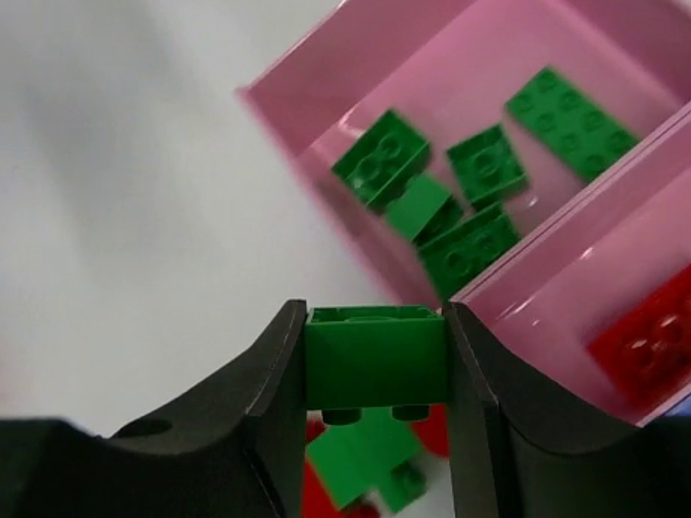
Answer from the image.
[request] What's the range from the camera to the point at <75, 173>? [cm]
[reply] 41.7 centimetres
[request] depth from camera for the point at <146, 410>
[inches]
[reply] 13.9 inches
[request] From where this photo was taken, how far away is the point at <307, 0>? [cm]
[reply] 37.5 centimetres
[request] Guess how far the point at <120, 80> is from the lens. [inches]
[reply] 16.6 inches
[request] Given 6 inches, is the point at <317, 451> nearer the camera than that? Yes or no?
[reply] No
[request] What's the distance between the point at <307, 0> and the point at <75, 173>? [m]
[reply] 0.198 metres
